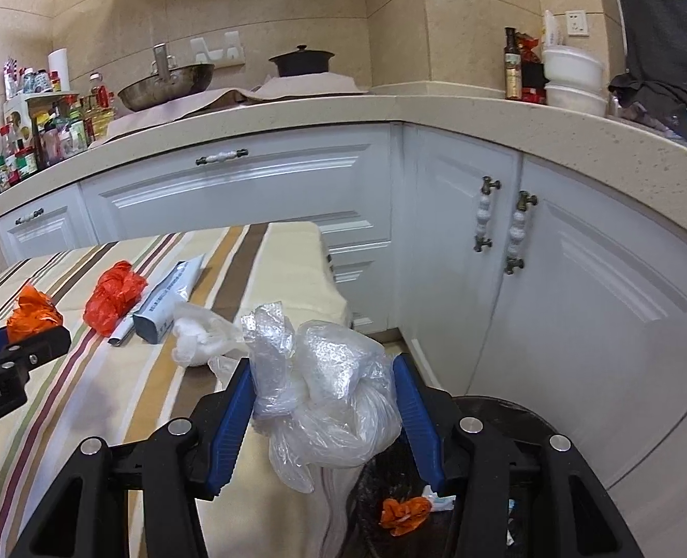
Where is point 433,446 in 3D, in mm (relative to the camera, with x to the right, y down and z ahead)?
(24, 42, 71)

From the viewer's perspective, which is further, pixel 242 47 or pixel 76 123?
pixel 242 47

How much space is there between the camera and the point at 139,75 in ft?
2.76

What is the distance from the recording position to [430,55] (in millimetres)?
647

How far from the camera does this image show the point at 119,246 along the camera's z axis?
432mm

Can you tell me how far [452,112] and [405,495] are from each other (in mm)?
564

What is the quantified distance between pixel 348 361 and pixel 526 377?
41.3 centimetres

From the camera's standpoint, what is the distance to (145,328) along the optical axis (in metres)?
0.23

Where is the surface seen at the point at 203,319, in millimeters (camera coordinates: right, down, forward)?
(-96, 28, 202)

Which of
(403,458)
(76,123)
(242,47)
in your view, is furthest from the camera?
(242,47)

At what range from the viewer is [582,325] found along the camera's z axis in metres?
0.29

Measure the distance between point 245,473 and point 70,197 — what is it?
798 millimetres

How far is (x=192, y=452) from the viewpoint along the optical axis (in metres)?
0.07

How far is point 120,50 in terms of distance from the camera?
29.76 inches

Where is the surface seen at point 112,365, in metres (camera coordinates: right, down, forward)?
(-0.192, 0.072, 0.207)

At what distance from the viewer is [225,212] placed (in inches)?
27.07

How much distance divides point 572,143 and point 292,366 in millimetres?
319

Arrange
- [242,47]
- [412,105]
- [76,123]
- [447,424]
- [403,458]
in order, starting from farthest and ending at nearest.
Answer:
[242,47] → [76,123] → [412,105] → [403,458] → [447,424]

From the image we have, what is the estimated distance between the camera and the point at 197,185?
2.103ft

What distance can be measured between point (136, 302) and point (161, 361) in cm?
8.9

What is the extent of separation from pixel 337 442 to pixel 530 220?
38.2cm
